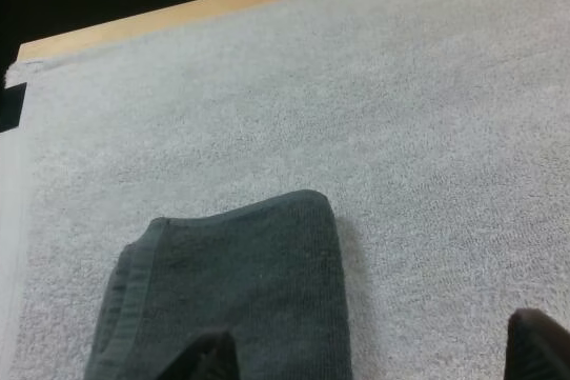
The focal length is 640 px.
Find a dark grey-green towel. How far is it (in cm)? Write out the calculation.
Pixel: (253, 271)
Edge pixels: (96, 330), (345, 305)
Span in the image = √((345 − 96)² + (330 − 305)²) = 250 px
True span ≈ 12.3 cm
Distance = focal length × true span ÷ span in the image = 640 × 12.3 ÷ 250 = 31.5 cm
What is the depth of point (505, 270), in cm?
31.0
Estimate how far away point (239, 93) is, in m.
0.46
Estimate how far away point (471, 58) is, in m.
0.44
